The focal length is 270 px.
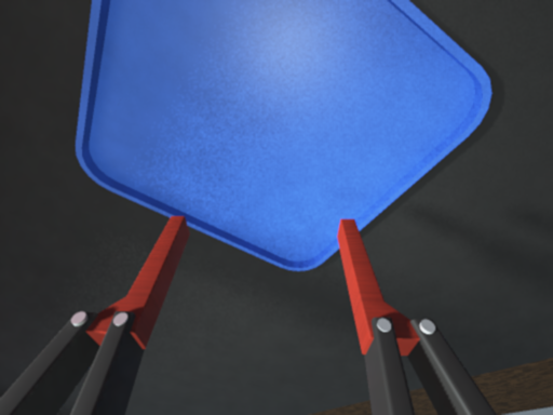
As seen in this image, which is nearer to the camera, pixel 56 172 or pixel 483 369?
pixel 56 172

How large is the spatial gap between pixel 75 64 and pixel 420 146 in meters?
0.312

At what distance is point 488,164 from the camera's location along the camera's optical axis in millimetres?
255

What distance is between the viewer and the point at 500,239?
312 mm

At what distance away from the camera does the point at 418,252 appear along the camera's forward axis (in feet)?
1.097

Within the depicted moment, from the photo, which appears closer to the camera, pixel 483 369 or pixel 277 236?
pixel 277 236

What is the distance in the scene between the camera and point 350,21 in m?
0.191

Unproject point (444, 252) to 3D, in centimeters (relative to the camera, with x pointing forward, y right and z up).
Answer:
(33.1, 21.0, -5.6)

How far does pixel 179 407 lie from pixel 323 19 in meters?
1.047

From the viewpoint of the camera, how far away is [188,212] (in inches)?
12.46

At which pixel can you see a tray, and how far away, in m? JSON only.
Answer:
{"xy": [271, 114], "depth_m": 0.237}

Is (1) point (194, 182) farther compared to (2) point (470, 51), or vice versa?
(1) point (194, 182)

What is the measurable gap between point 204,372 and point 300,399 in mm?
270

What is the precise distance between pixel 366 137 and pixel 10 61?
12.52 inches

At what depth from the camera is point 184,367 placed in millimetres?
624

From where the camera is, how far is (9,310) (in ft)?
1.672

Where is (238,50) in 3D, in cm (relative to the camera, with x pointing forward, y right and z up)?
(20.8, -3.0, 12.3)

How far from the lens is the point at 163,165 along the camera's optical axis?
27.9 cm
